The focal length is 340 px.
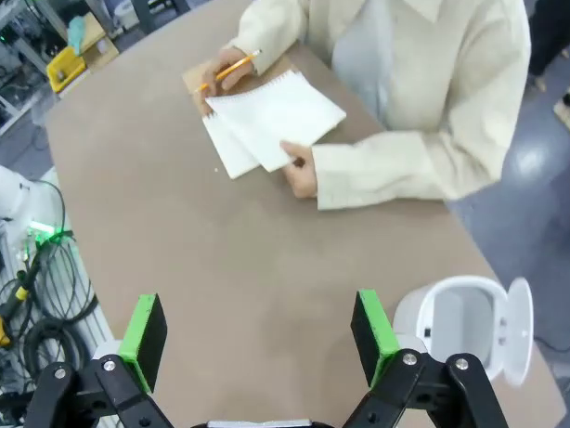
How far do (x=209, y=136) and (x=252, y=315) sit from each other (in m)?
0.33

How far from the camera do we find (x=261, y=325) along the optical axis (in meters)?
0.49

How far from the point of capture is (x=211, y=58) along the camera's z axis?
65.6cm

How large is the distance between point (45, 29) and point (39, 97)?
1.621ft

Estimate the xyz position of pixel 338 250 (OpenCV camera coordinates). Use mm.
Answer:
(82, 56, 515)

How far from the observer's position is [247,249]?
1.739 feet

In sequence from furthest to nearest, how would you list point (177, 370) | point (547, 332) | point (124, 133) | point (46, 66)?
1. point (46, 66)
2. point (547, 332)
3. point (124, 133)
4. point (177, 370)

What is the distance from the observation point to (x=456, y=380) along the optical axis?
3.42 inches

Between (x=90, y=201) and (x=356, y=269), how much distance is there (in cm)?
51.1

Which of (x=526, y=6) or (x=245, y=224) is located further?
(x=526, y=6)

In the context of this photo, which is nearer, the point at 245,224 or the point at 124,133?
the point at 245,224

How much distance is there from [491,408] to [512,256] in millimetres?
1588

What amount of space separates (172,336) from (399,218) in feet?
1.35

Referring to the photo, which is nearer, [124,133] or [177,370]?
[177,370]

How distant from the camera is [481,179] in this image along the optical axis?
0.47 metres

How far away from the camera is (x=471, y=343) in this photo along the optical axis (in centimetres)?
40.9

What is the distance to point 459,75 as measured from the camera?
0.43 meters

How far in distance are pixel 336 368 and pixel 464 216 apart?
1.21 m

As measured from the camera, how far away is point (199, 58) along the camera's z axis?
2.167ft

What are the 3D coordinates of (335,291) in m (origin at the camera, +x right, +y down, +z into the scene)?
(0.076, 0.118, 0.497)

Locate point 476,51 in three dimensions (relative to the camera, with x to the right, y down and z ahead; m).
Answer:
(0.263, -0.226, 0.374)

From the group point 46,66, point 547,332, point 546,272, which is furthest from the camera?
point 46,66

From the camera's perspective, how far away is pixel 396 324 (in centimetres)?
45.0
